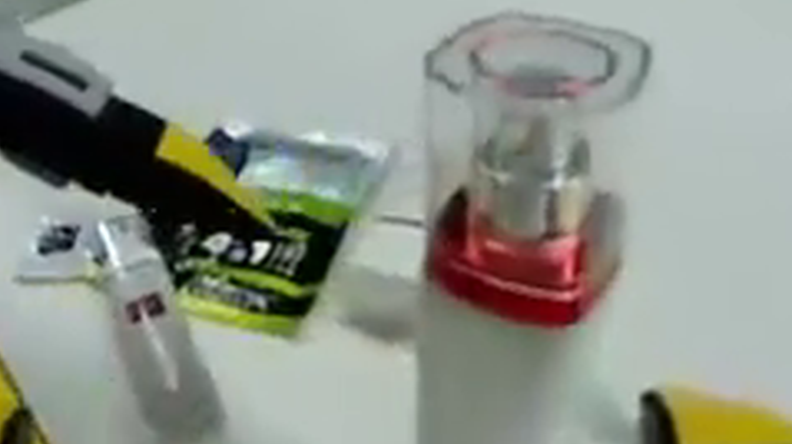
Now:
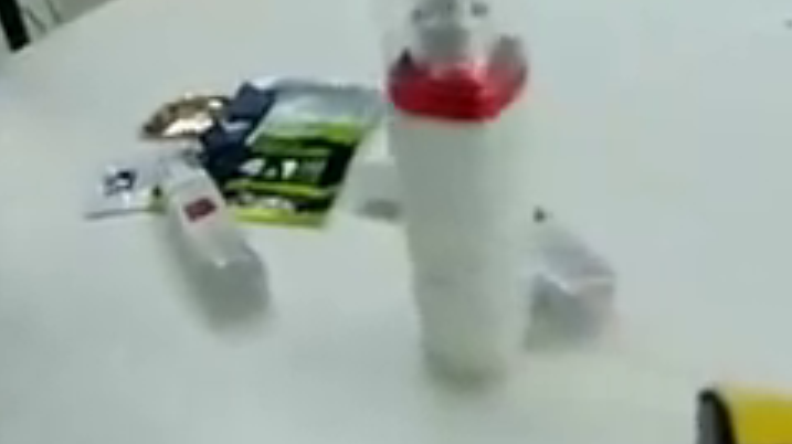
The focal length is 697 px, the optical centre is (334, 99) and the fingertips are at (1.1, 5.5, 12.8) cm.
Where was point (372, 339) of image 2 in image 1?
out of view
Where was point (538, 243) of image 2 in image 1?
[583, 420]
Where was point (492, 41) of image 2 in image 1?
[585, 203]
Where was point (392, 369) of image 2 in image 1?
out of view
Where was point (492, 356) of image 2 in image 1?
out of view
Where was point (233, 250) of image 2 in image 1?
[186, 367]
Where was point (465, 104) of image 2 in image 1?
[542, 290]
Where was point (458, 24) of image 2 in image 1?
[544, 181]
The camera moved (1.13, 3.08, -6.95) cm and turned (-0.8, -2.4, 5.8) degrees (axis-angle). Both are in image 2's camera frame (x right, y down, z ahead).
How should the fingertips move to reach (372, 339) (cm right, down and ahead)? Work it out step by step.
Match in image 1: out of view, so can't triangulate
Depth ~ 28.1 cm
Right of the camera ~ 1.6 cm
Down from the camera ~ 10.1 cm
Offset = (right, down, depth) - fingertips = (1.6, 10.1, 28.1) - (1.1, 5.5, 12.8) = (0.5, 4.6, 15.3) cm
Would closing now pinch that exact spot? no
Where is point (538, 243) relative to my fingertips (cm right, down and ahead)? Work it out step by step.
Match in image 1: (583, 420)
Lens distortion: too large to triangulate
Depth ~ 27.5 cm
Right of the camera ~ 8.4 cm
Down from the camera ~ 6.0 cm
Offset = (right, down, depth) - fingertips = (8.4, 6.0, 27.5) - (1.1, 5.5, 12.8) = (7.3, 0.5, 14.7) cm
Would closing now pinch that exact spot? no
